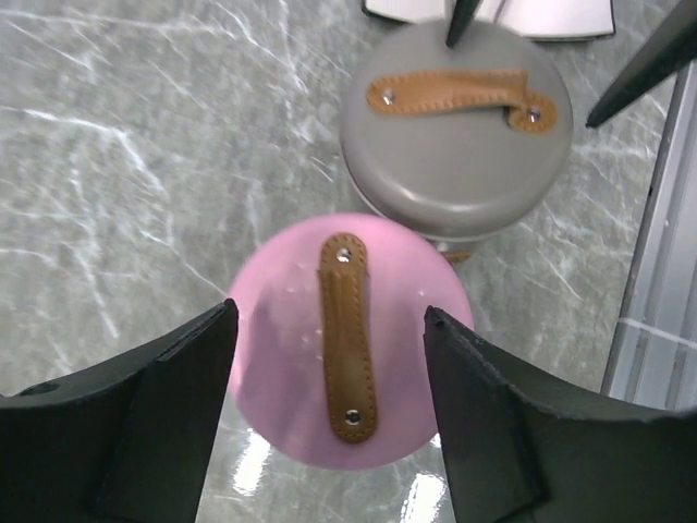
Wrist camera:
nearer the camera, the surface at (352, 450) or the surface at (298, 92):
The surface at (352, 450).
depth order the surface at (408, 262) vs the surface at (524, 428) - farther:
The surface at (408, 262).
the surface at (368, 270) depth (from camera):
17 cm.
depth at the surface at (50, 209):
36 cm.
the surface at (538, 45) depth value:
37 cm.
